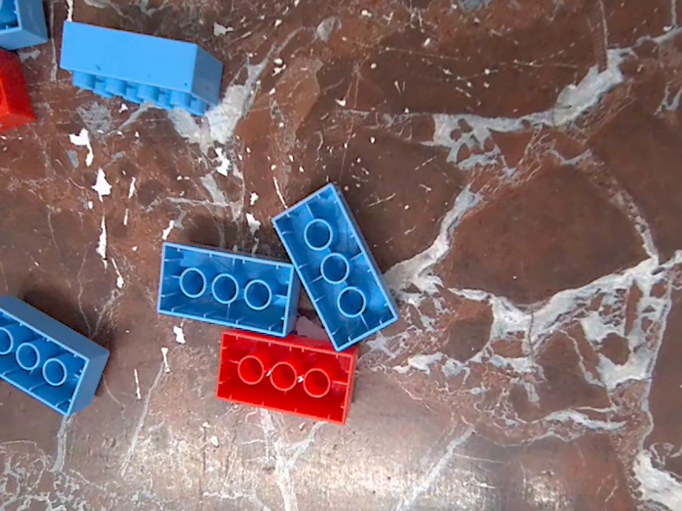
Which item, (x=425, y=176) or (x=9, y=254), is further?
(x=9, y=254)

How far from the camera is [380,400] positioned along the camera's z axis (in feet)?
0.91

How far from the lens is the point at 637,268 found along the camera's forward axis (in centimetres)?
25.6

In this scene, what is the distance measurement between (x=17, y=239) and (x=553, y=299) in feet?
0.91

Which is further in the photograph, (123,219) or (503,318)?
(123,219)

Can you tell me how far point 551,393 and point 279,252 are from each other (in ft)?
0.48

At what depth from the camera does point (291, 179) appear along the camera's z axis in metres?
0.28

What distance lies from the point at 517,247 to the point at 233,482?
0.18 meters

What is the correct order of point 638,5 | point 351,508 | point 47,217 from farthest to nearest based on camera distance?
point 47,217 > point 351,508 > point 638,5

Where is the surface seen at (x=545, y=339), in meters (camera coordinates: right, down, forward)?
(0.095, 0.038, 0.264)

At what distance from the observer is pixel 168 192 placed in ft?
0.96

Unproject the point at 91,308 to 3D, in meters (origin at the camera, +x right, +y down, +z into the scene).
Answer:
(-0.133, 0.028, 0.301)

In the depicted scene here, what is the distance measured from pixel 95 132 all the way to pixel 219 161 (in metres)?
0.07

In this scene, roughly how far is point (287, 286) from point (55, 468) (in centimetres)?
17.0

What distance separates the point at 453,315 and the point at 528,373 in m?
0.04

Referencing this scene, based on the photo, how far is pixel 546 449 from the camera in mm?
266

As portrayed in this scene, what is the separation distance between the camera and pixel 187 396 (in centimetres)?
29.5

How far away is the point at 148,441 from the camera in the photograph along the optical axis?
0.30 m

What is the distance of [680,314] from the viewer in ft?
0.83

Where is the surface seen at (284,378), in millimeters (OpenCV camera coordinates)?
(-27, 56, 266)

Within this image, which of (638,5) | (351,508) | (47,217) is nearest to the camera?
(638,5)

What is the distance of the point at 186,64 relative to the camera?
0.832ft

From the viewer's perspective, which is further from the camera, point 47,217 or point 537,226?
point 47,217
